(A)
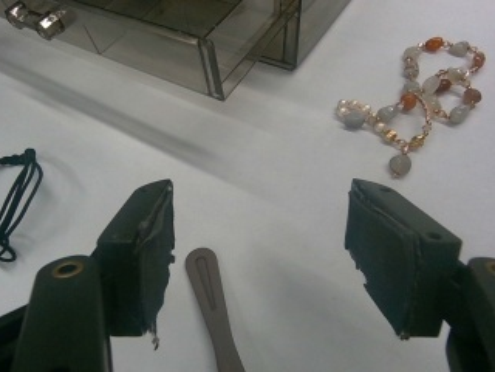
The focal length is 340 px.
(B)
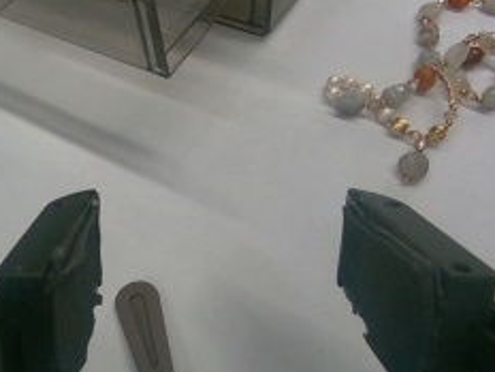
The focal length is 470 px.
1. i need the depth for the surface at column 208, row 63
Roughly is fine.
It's about 20 centimeters away.
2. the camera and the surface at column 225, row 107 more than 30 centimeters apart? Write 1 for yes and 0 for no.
0
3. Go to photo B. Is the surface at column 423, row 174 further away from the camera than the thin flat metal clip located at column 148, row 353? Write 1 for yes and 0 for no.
1
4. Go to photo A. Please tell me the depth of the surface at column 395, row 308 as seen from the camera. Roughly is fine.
Approximately 8 centimeters.
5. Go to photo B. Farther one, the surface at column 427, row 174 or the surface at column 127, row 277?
I think the surface at column 427, row 174.
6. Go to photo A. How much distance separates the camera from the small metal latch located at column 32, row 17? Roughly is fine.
Somewhere near 17 centimeters.
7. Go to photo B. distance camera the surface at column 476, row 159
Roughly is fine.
I'd say 17 centimeters.
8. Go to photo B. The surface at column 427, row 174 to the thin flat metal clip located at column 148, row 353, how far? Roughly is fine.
I get 11 centimeters.
